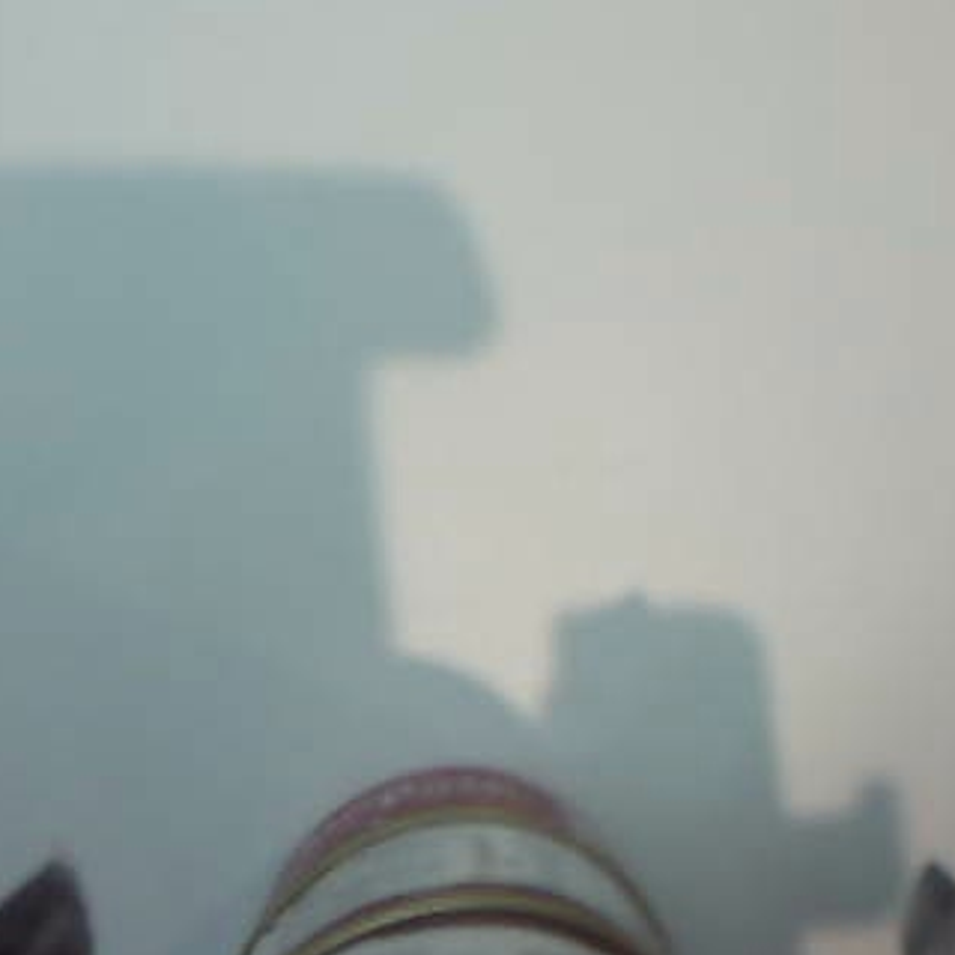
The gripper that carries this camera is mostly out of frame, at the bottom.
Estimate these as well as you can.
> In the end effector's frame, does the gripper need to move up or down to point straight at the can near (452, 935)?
down
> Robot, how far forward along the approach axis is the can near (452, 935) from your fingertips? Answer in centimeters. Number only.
1.6
